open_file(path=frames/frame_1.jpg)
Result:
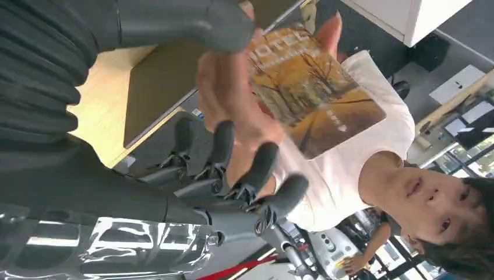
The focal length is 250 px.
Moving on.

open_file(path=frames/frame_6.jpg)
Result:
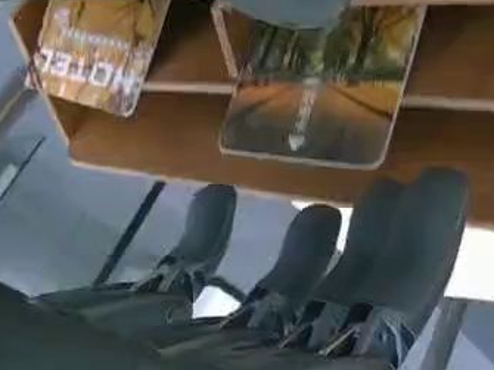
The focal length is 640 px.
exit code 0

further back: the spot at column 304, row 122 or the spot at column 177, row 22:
The spot at column 177, row 22
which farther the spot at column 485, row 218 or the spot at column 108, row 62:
The spot at column 108, row 62
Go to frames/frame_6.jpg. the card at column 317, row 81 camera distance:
0.18 meters
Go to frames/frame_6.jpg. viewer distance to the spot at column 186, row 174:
0.23 meters
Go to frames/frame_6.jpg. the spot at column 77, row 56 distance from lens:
0.24 meters
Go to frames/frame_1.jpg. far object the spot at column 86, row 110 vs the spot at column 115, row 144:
The spot at column 115, row 144
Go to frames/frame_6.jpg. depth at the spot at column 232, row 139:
0.19 meters
